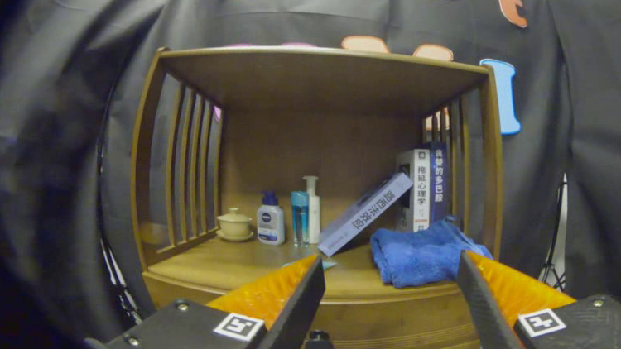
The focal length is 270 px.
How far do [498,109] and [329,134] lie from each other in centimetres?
42.3

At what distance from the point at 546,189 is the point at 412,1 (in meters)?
0.90

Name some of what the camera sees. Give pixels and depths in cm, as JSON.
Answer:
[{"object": "worktop", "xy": [230, 264], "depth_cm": 45.7}]

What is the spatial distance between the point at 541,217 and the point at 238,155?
1.01 meters

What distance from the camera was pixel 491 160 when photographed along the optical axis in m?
0.33

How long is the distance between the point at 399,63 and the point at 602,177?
89.4cm

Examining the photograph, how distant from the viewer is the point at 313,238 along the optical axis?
61.8 cm

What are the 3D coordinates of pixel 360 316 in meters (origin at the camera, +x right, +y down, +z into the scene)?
(0.051, 0.223, 0.320)

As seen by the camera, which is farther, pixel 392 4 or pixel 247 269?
pixel 392 4

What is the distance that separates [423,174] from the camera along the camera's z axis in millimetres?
500

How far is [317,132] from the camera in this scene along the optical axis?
26.81 inches

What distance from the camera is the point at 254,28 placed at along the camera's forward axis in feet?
2.28

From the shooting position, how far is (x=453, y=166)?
463mm

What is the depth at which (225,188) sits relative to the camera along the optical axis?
0.70 m

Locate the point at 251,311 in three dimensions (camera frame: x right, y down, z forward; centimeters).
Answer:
(-2.9, 6.4, 9.7)

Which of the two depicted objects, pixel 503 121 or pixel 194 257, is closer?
pixel 194 257

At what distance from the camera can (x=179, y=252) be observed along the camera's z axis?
46.7cm
